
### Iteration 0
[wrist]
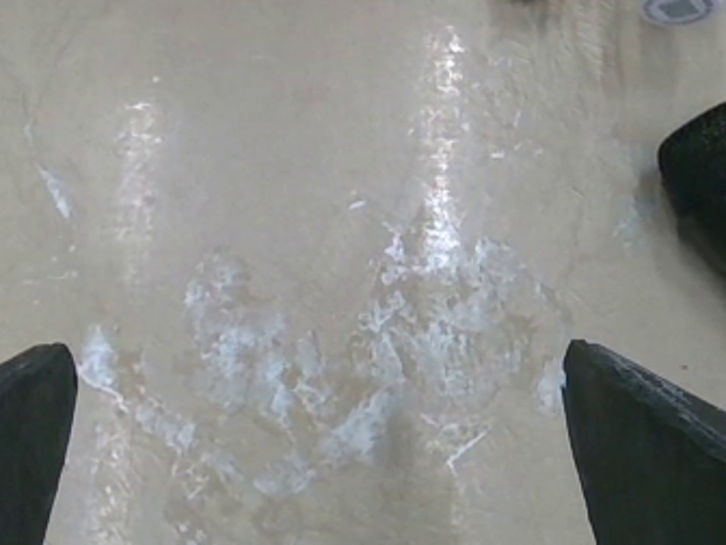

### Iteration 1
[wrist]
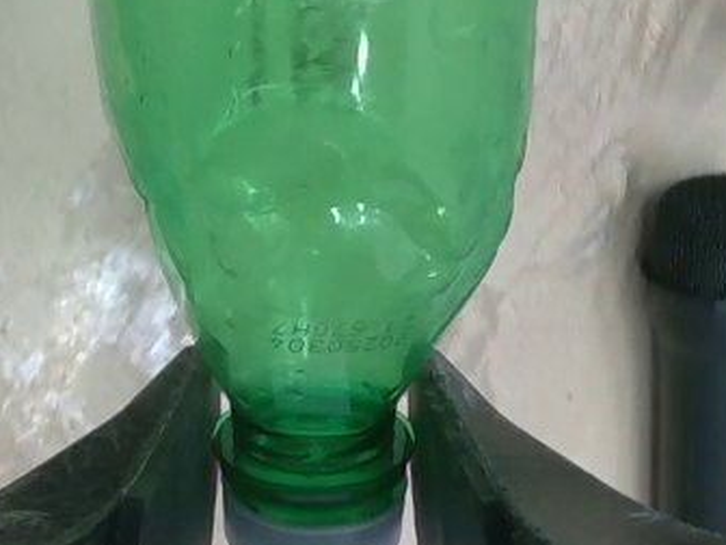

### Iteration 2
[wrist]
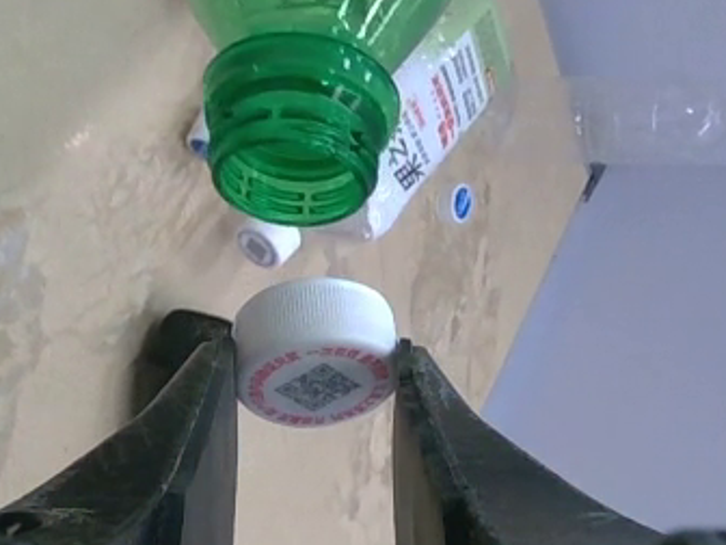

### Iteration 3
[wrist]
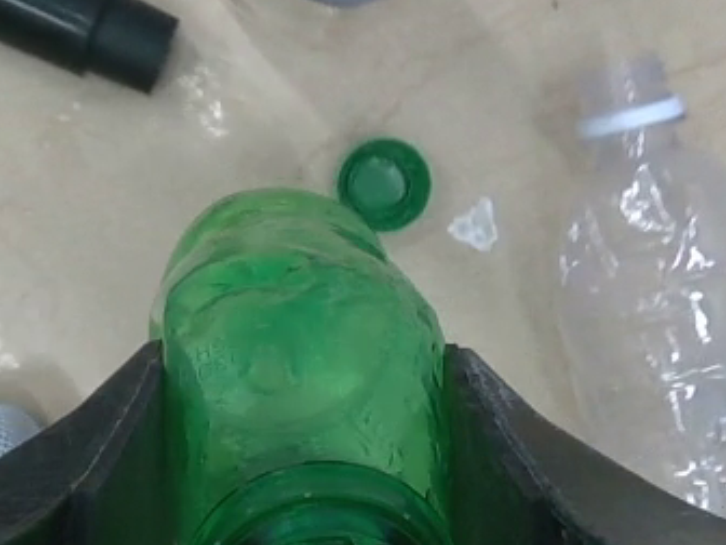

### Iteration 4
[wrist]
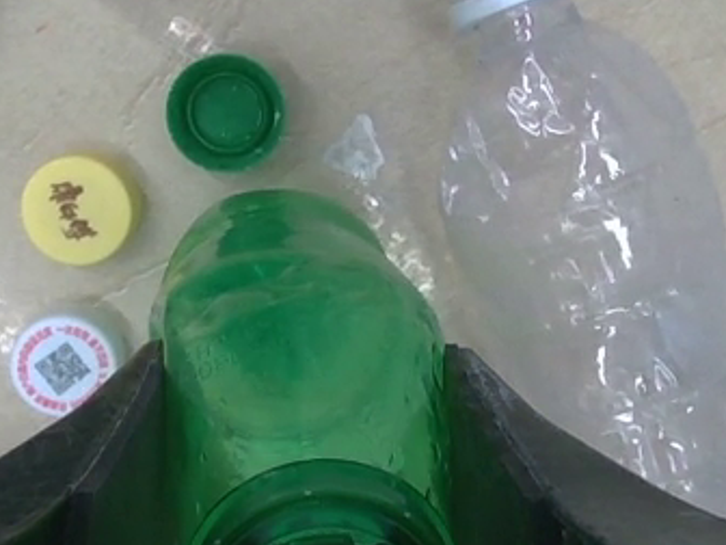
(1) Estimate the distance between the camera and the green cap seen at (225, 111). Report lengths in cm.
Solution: 22.1
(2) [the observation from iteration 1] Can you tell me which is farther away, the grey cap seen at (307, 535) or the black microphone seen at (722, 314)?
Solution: black microphone
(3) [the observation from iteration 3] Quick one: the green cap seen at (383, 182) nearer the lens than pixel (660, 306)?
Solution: No
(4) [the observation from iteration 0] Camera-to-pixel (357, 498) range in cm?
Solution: 30.8
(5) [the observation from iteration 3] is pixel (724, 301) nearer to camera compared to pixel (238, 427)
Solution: No
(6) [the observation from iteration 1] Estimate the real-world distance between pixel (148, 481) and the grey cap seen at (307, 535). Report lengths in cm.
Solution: 4.3
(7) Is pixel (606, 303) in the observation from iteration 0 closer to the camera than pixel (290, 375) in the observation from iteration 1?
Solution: No
